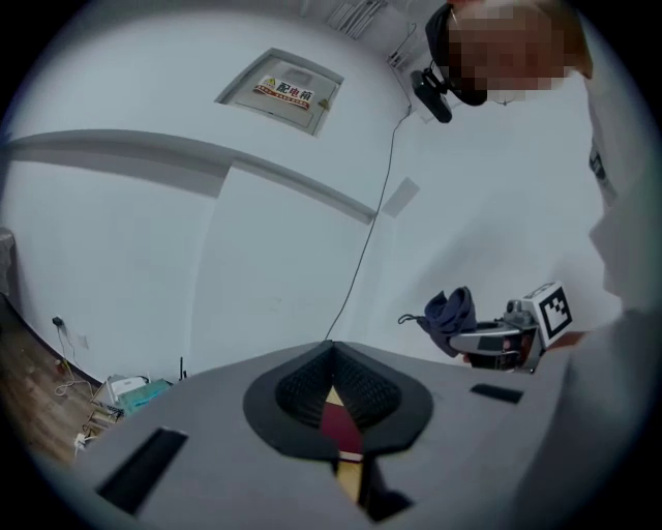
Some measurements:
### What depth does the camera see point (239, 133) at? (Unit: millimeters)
approximately 432 millimeters

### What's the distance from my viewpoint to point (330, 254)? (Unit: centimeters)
approximately 69.6 centimeters

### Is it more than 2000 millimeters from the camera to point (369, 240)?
no

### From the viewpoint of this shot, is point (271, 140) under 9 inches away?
no

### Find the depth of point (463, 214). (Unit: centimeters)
approximately 44.7 centimeters

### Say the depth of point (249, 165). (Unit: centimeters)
approximately 51.0 centimeters

